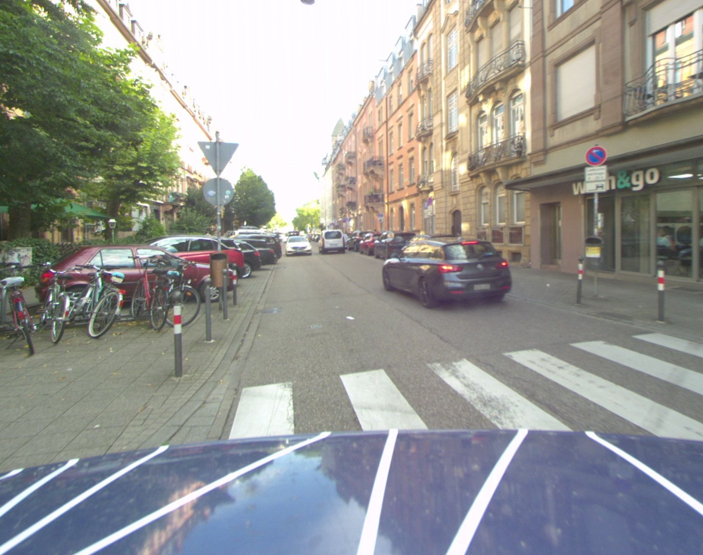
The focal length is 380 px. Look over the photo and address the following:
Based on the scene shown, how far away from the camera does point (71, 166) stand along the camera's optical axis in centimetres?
805

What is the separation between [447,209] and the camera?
21.7 m

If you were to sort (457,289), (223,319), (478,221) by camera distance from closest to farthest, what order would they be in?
1. (457,289)
2. (223,319)
3. (478,221)

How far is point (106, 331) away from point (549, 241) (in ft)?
42.5

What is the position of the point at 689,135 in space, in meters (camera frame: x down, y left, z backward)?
(-3.17, -7.68, -7.57)

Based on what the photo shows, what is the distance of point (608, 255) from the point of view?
35.9 feet

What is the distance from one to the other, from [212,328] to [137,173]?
1407cm

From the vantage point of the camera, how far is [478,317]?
23.6 ft

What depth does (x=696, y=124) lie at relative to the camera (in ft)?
24.2

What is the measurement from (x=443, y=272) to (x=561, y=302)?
3170mm

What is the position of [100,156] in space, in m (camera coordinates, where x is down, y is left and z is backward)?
(-4.07, 8.22, -13.41)

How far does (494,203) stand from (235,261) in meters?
11.3

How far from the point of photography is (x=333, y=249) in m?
29.0

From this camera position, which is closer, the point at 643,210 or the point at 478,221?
the point at 643,210

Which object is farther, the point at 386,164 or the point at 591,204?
the point at 386,164

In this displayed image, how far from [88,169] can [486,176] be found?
1416 cm

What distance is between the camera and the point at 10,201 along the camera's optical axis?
9.00 meters

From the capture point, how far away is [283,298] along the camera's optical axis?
10914 millimetres

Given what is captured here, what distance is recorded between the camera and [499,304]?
691 centimetres

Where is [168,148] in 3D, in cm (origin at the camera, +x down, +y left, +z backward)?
(-595, 823, -1813)

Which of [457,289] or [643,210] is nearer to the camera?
[457,289]

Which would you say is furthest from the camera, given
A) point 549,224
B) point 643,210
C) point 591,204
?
point 549,224

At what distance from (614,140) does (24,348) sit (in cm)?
1297
